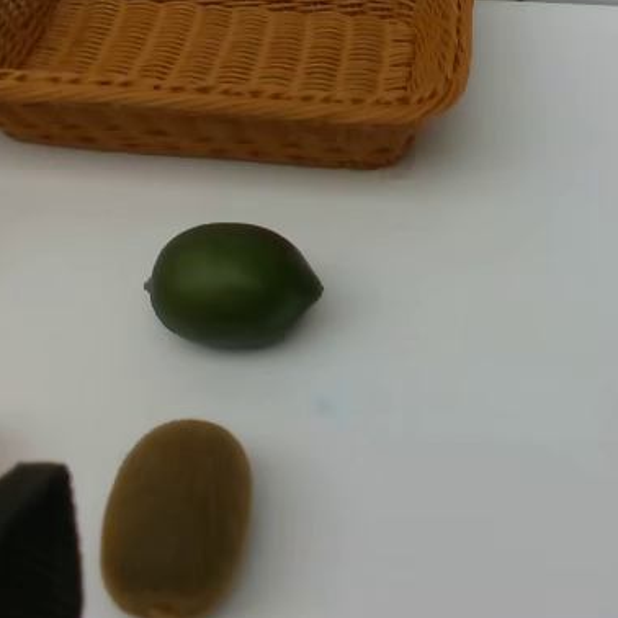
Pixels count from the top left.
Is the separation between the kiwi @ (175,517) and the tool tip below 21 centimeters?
Nope.
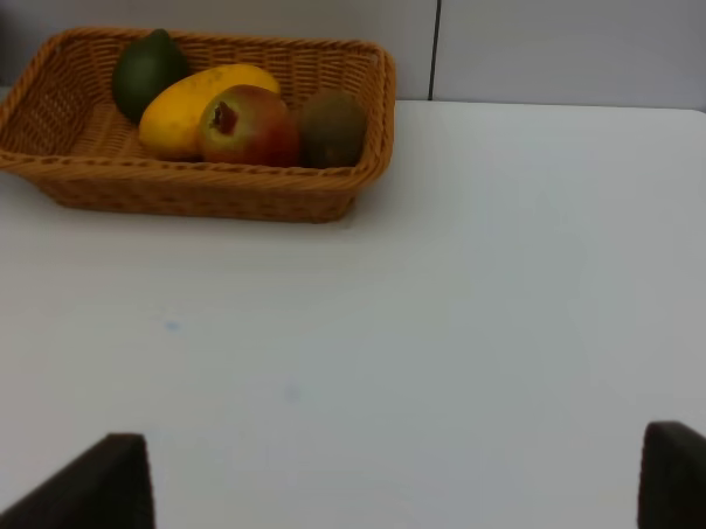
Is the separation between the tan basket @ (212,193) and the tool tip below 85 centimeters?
Yep.
